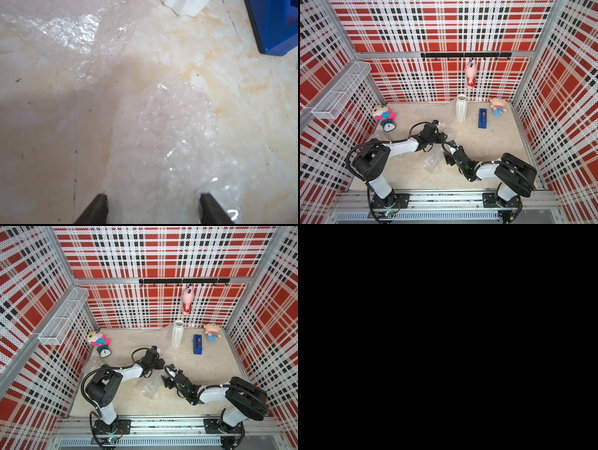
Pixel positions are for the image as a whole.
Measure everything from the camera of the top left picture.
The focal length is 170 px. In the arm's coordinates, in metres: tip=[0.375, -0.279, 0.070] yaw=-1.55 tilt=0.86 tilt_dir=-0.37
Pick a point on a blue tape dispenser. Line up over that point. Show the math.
Blue tape dispenser: at (277, 7)
Where the gripper would land: (127, 191)
Gap right in the picture ≈ 0.208 m
Gap up in the picture ≈ 0.229 m
Picture right, in the arm's axes = (cos(yaw), sin(yaw)) = (cos(-1.55), sin(-1.55)) = (0.021, -1.000)
Picture up, in the arm's axes = (-sin(yaw), cos(yaw)) = (1.000, 0.021)
Move = gap right · picture right + gap up · picture up = 0.208 · (0.021, -1.000) + 0.229 · (1.000, 0.021) = (0.233, -0.203) m
New position = tip + move = (0.375, -0.279) + (0.233, -0.203) = (0.608, -0.482) m
Length of the move = √(0.233² + (-0.203)²) = 0.309 m
Lined up already (within 0.02 m)? 0.309 ≥ 0.02, so no
